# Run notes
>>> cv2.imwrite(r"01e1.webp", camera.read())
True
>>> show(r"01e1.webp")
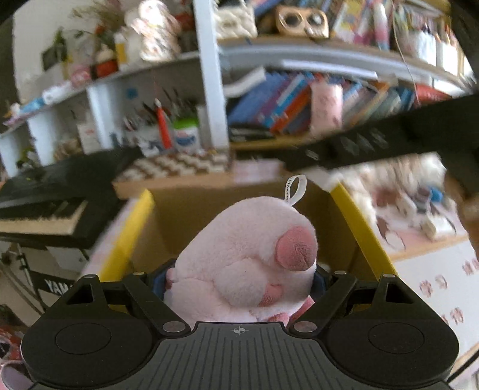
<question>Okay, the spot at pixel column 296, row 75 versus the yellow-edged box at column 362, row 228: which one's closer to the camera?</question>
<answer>the yellow-edged box at column 362, row 228</answer>
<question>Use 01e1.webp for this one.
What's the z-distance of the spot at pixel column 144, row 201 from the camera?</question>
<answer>246 mm</answer>
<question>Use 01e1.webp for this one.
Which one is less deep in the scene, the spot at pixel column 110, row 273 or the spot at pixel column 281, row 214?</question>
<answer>the spot at pixel column 281, row 214</answer>
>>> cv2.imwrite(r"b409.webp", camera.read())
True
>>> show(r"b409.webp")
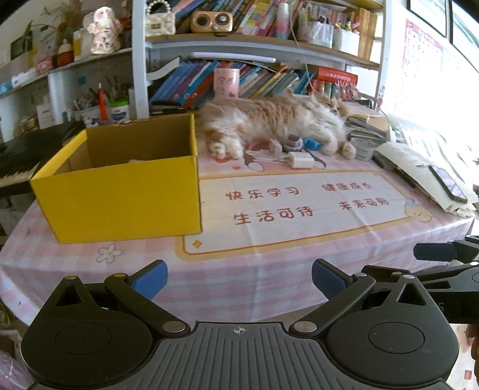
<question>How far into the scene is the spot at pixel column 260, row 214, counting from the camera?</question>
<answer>349 mm</answer>
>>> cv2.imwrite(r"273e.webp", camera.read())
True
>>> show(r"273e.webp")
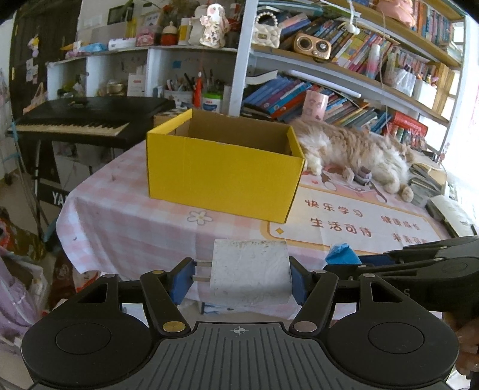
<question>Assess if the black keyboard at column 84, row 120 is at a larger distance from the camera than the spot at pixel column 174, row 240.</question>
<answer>yes</answer>
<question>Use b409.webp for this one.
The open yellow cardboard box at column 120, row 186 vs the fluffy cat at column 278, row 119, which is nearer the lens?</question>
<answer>the open yellow cardboard box</answer>
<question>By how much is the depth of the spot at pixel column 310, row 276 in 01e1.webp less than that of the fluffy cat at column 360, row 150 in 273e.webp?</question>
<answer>490 mm</answer>
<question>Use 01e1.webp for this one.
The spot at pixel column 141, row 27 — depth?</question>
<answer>341 mm</answer>
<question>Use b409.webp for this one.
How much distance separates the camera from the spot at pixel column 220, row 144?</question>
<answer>505 mm</answer>
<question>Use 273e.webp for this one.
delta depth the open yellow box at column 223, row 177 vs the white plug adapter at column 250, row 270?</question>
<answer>200 mm</answer>
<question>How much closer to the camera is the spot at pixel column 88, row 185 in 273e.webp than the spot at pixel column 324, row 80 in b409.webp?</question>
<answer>415 mm</answer>
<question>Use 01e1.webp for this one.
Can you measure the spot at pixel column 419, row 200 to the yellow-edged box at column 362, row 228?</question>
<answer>293 mm</answer>
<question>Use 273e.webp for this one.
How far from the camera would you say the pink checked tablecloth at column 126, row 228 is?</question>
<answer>341 mm</answer>
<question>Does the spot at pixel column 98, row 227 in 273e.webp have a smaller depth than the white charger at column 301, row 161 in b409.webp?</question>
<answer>yes</answer>
